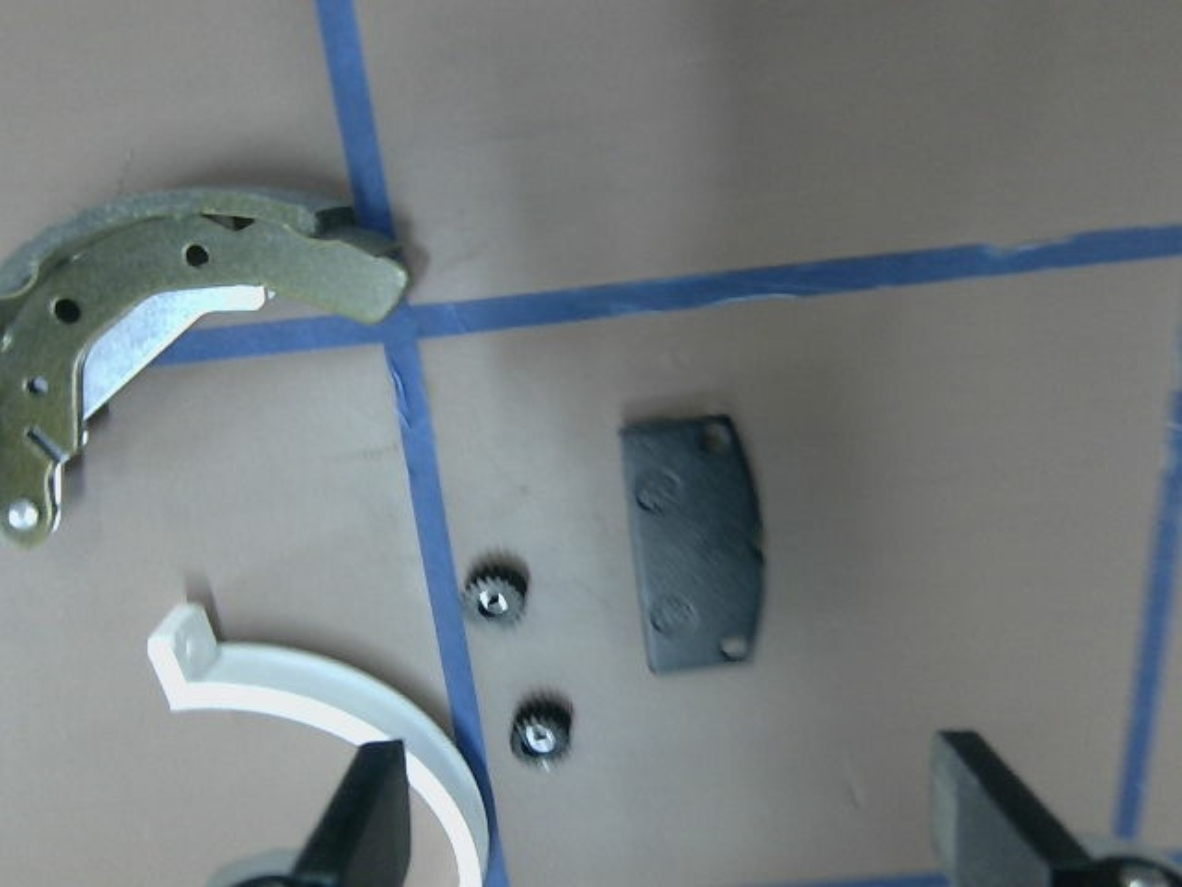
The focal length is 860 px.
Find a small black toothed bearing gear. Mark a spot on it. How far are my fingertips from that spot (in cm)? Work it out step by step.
Where the fingertips would meet: pixel (662, 754), depth ≈ 16.0 cm
Small black toothed bearing gear: pixel (494, 590), depth ≈ 28.5 cm
Forward = object depth − fingertip depth = 28.5 − 16.0 = 12.5 cm
Right of the fingertips ≈ -4.6 cm
Down from the fingertips ≈ -1.0 cm
Distance = √(forward² + right² + down²) = √(12.5² + (-4.6)² + (-1.0)²) = 13.4 cm
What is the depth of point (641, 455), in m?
0.263
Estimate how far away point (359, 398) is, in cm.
26.7
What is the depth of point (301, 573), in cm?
28.8
